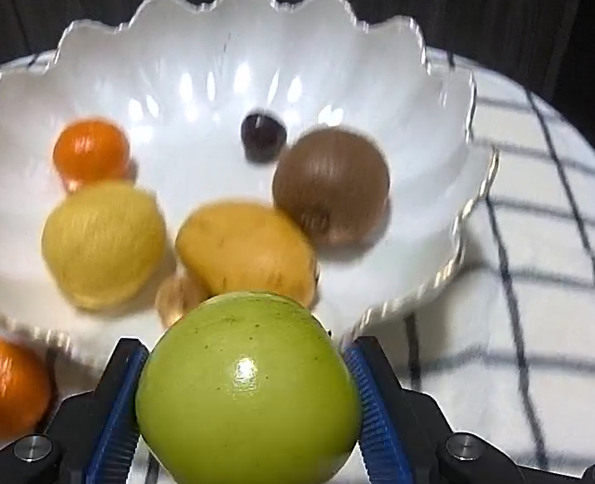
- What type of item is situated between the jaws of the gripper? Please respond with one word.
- Fruit
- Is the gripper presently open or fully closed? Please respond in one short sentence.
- The gripper is open, with its jaws spread apart.
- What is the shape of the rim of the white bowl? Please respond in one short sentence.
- The rim of the white bowl is scalloped.
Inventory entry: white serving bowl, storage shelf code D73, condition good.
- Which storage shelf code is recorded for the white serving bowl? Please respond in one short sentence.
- The recorded storage shelf code is D73.
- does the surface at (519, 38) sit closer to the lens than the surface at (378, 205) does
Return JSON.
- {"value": false}
